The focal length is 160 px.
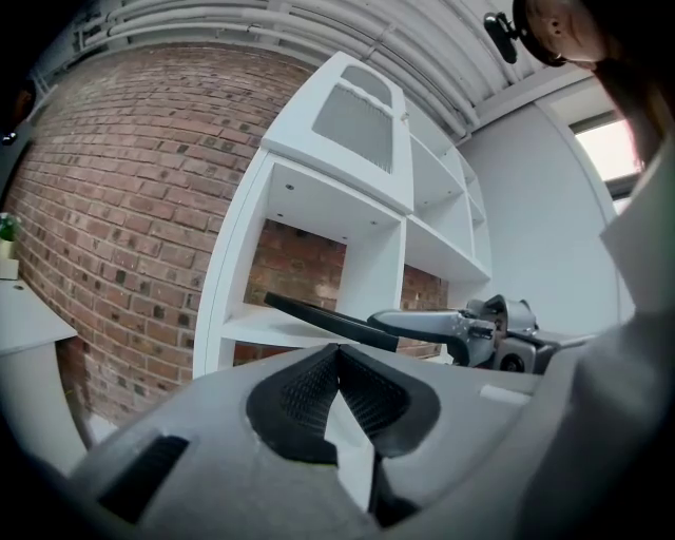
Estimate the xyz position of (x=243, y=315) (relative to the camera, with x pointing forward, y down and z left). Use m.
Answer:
(0.228, 0.077, 0.153)

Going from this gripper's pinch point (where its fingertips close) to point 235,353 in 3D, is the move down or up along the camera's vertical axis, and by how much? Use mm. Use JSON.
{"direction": "down", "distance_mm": 202}

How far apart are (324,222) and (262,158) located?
7.96 inches

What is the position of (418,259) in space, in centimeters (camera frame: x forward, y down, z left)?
(55.8, -3.0, -29.7)

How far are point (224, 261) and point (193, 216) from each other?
39.5 centimetres

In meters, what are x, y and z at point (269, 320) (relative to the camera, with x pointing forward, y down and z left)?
(0.247, 0.087, 0.115)

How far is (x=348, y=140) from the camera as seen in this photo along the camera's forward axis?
0.826ft

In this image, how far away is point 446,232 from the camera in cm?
59.2

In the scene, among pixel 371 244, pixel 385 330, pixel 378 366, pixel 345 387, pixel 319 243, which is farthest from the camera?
pixel 319 243

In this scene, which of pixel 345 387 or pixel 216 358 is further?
pixel 216 358

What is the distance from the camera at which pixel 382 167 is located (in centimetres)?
28.0

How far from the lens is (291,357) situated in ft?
0.28

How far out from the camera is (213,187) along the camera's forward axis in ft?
1.31

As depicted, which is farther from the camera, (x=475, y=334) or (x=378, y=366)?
(x=475, y=334)

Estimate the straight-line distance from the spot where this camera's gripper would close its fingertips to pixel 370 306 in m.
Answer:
0.23

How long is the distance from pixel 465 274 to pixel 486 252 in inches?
8.28

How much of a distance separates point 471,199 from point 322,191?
0.72 metres

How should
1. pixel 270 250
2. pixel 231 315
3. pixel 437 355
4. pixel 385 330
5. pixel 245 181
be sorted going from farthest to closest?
pixel 437 355, pixel 270 250, pixel 231 315, pixel 245 181, pixel 385 330

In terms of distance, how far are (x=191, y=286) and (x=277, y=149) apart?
0.43 m

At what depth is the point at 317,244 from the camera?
1.777 feet

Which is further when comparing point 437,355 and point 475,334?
point 437,355

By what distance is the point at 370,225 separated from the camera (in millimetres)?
343

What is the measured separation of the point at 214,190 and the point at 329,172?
426 mm

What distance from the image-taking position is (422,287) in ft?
2.58

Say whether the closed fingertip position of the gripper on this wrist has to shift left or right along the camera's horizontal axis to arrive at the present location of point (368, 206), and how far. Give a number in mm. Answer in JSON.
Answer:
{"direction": "right", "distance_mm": 47}

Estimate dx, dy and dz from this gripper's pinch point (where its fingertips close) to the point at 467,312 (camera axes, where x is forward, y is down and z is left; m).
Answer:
(0.019, -0.009, -0.119)

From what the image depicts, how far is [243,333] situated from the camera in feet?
0.54
